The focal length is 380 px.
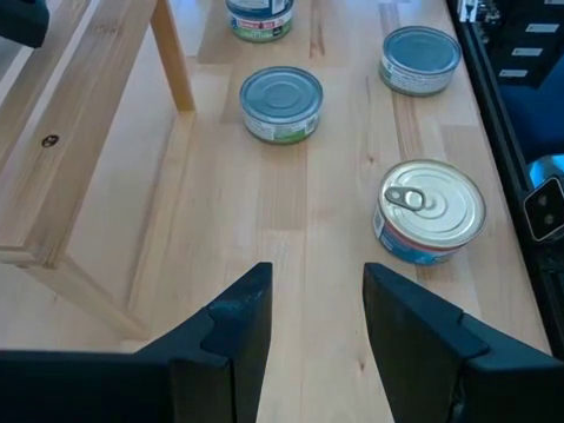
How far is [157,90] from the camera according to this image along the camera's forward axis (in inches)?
17.27

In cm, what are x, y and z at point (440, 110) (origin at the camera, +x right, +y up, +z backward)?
(17.6, 11.2, -42.6)

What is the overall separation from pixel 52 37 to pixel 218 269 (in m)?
0.200

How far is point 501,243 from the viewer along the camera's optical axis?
0.340 m

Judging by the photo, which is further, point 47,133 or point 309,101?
point 309,101

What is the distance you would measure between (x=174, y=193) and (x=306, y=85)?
0.176 meters

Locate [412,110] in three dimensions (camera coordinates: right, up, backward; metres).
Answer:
(0.145, 0.112, -0.426)

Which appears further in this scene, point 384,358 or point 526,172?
point 526,172

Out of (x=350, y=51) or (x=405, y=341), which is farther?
(x=350, y=51)

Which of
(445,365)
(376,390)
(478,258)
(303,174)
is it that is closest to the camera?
(445,365)

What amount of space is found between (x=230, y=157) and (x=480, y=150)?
25.8 centimetres

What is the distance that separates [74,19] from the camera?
23.1 cm

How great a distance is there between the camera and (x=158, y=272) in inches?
12.63

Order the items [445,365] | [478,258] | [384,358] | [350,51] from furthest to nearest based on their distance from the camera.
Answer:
[350,51], [478,258], [384,358], [445,365]

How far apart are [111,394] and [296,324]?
0.276 m

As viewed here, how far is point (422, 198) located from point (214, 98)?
0.254 m

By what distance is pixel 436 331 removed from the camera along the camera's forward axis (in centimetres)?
6.7

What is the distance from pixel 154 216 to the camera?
350 mm

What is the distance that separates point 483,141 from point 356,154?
0.137 metres

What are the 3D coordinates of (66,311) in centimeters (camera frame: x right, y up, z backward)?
(-17.5, -8.1, -30.2)

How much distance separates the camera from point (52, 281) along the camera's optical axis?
18.2 centimetres

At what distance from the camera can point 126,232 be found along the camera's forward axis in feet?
1.118

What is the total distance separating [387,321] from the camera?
8.5 centimetres
